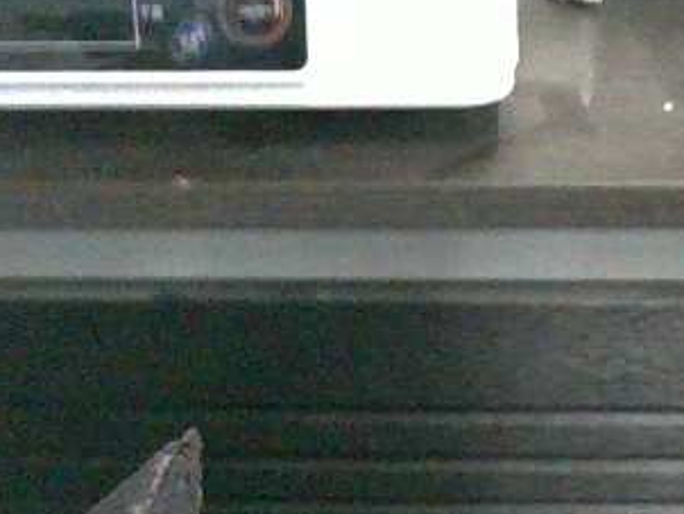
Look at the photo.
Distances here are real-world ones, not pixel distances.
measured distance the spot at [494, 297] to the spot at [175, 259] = 0.106 m
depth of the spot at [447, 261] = 0.301 m
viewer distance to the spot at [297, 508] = 0.355 m
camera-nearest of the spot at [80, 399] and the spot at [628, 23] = the spot at [80, 399]
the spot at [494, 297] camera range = 0.306 m
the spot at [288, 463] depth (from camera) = 0.346 m
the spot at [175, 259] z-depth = 0.314 m
